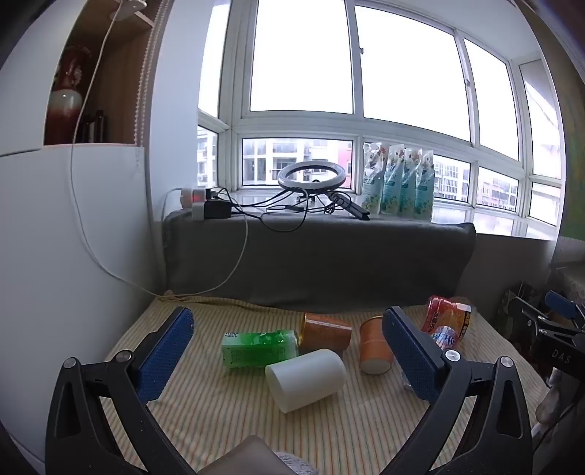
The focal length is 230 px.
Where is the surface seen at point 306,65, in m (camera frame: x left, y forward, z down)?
(-0.102, 1.006, -1.033)

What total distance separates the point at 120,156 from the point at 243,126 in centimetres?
86.9

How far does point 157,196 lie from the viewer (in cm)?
52.7

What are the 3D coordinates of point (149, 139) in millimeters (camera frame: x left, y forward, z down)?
(356, 452, -267)

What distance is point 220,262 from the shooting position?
0.515 m

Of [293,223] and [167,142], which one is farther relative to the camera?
[167,142]

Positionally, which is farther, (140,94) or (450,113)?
(450,113)

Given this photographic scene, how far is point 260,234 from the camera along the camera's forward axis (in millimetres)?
495

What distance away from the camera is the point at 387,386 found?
0.280m

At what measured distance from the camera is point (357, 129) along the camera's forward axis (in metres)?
1.093

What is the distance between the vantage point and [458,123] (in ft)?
3.415

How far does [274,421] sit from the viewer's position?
0.232 metres

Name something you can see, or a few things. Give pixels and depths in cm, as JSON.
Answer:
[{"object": "grey cushion", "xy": [318, 255], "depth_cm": 50.4}, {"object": "green bottle", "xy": [259, 347], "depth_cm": 31.0}, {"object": "white cup", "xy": [306, 377], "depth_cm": 24.5}, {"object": "striped cloth", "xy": [226, 412], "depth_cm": 23.9}]

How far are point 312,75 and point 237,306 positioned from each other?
49.23 inches

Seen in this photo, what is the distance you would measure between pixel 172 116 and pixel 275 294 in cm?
59.3

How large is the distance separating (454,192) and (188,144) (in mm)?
1553

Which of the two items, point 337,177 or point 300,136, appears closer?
point 337,177

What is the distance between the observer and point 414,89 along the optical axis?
1.011m
